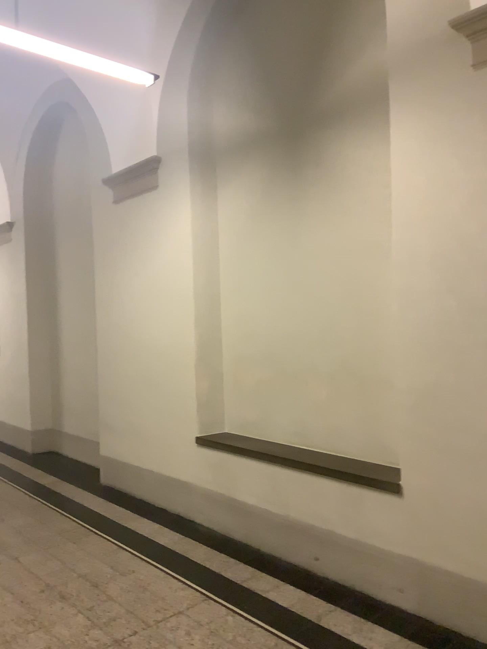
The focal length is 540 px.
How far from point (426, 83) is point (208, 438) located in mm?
2871

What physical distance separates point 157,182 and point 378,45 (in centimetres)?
212

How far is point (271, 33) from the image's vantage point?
3943 millimetres

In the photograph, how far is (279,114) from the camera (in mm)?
3916

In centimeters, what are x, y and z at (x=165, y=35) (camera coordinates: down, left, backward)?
(-230, 63, -438)

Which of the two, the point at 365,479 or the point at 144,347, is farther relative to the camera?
the point at 144,347

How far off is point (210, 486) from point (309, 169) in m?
2.51

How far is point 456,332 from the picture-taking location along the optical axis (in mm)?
2695

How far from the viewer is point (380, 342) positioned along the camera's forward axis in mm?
3297

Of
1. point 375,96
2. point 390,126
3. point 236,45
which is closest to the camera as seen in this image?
point 390,126

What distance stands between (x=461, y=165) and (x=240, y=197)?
77.3 inches

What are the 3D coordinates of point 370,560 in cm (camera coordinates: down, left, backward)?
(140, -74, -310)

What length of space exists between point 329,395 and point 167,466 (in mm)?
1765

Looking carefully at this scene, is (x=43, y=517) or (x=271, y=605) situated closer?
(x=271, y=605)

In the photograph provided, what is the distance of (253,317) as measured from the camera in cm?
418

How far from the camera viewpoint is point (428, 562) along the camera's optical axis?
9.31 ft

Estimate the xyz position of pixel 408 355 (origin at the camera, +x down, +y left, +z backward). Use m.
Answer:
(0.20, -0.89, -2.90)

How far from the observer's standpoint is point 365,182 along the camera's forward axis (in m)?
3.38

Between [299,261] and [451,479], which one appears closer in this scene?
[451,479]

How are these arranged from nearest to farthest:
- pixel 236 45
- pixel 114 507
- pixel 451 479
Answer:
pixel 451 479 → pixel 236 45 → pixel 114 507

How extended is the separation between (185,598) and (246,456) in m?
1.06

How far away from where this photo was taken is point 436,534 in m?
2.80

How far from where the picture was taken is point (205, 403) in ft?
14.6
